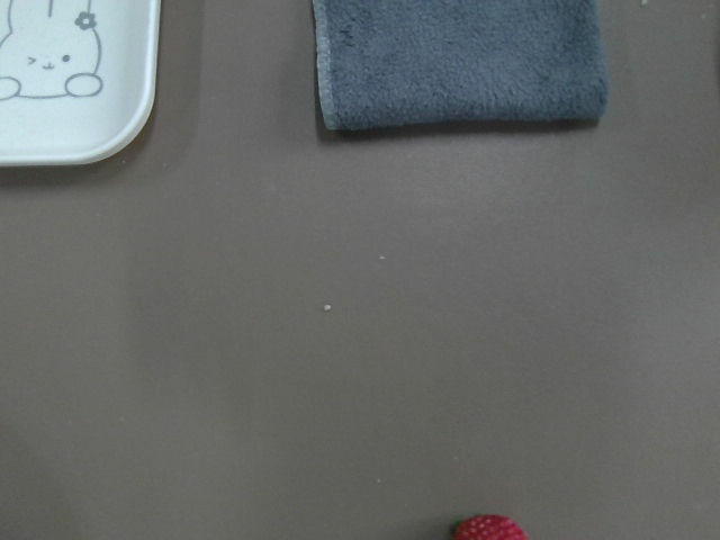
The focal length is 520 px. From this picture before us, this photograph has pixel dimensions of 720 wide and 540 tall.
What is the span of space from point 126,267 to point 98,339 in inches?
1.35

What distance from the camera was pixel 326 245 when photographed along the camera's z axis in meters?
0.228

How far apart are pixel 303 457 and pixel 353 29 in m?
0.186

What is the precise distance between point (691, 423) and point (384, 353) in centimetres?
12.5

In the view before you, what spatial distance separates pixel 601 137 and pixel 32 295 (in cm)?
26.5

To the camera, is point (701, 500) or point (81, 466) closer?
point (701, 500)

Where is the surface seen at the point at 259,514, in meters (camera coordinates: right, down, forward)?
(-0.042, 0.102, 0.214)

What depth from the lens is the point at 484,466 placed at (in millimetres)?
210

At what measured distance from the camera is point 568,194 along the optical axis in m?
0.222

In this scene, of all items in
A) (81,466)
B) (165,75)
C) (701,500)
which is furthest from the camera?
(165,75)

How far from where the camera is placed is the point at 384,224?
0.227 meters

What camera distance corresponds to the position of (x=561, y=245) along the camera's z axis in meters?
0.219

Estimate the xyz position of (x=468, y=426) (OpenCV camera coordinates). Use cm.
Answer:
(4.4, 6.5, 21.3)

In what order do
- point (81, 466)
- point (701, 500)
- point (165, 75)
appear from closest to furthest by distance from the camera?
point (701, 500)
point (81, 466)
point (165, 75)

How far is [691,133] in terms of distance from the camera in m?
0.222

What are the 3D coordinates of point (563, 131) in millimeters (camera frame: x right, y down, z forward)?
(88, -60, 226)

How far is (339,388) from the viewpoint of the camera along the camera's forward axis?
8.62 inches

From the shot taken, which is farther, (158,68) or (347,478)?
(158,68)

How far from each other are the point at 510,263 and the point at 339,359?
0.083 metres

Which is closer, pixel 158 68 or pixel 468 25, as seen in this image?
pixel 468 25

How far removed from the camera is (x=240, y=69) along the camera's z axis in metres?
0.243

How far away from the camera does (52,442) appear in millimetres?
228

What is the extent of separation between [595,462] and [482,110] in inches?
5.95
